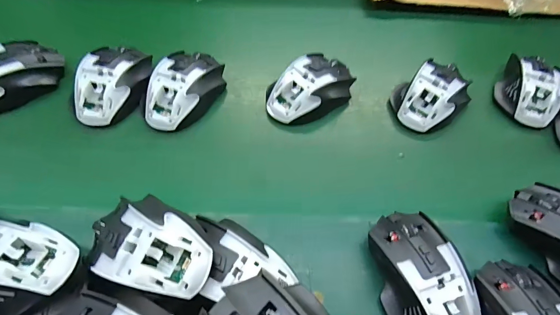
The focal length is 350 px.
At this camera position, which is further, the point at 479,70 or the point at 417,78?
the point at 479,70

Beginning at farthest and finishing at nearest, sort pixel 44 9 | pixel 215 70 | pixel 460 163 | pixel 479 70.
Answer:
pixel 479 70 → pixel 44 9 → pixel 460 163 → pixel 215 70

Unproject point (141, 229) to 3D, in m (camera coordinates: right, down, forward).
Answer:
(-0.101, 0.052, 0.257)

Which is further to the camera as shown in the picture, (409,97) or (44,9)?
(44,9)

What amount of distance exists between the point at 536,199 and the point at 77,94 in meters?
0.475

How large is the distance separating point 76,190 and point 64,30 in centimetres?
30.0

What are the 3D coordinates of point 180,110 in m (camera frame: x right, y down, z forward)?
(-0.108, -0.052, 0.386)

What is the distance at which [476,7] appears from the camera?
536 millimetres

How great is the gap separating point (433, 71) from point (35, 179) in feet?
1.668

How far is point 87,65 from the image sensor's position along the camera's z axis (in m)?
0.394

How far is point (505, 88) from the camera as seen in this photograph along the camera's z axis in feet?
1.427

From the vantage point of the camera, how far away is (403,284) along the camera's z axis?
0.265 meters

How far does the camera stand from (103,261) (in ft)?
0.842

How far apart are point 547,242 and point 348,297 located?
7.32 inches

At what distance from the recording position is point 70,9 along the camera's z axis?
583 mm

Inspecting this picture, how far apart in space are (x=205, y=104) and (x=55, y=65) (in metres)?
0.193

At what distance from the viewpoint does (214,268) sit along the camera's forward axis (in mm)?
261

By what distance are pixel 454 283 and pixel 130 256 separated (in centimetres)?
24.3

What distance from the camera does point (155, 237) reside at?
253mm

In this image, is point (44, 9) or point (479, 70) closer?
point (44, 9)

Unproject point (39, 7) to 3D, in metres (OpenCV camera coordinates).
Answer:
(-0.385, -0.239, 0.572)

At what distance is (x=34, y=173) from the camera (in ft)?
1.465

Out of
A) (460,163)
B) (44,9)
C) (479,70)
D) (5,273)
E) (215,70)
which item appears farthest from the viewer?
(479,70)
